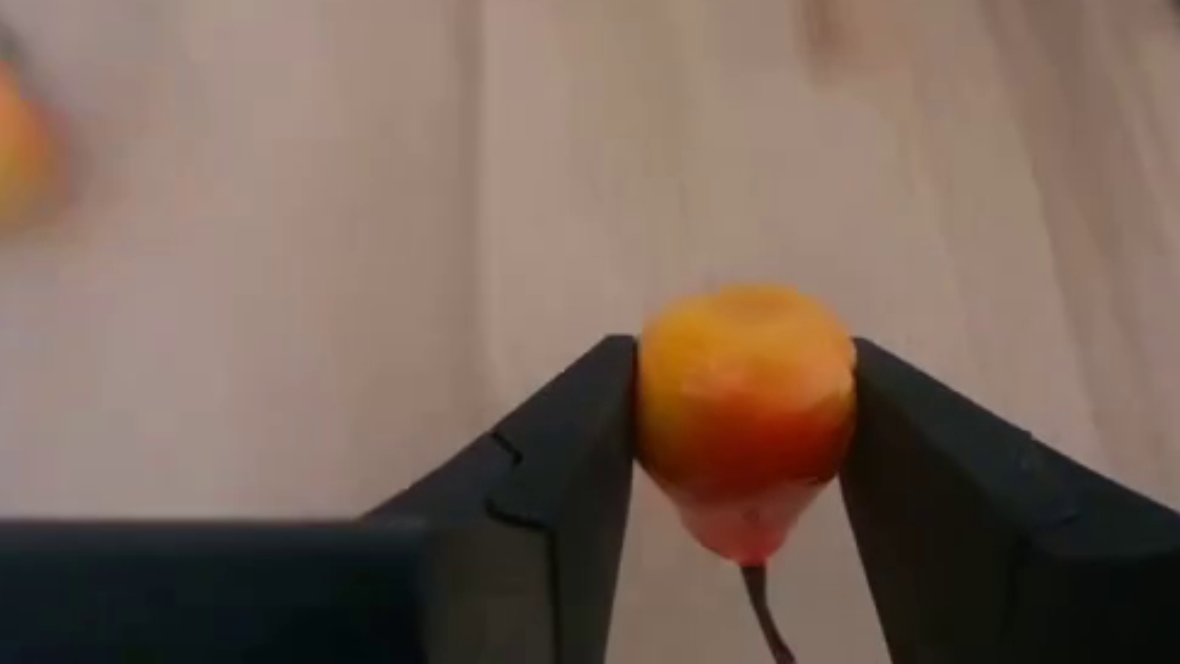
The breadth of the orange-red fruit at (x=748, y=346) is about 24 millimeters.
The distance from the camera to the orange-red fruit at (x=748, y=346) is 87 millimeters.
